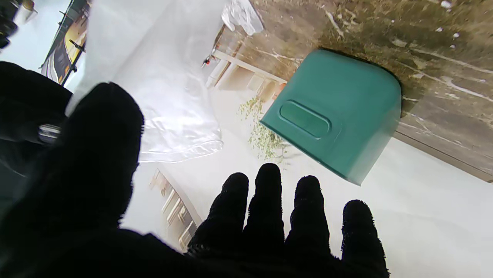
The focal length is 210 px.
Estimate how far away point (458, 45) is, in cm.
17.0
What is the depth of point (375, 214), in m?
0.53
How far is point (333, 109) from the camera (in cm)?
27.2
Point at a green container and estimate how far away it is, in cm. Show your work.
Pixel: (332, 114)
Opposite edges: (308, 155), (369, 63)
Apparent size = sqrt((369 - 308)^2 + (155 - 63)^2) = 110 px
True size: about 14.1 cm
Depth = focal length * true size / apparent size = 210 * 14.1 / 110 = 26.9 cm
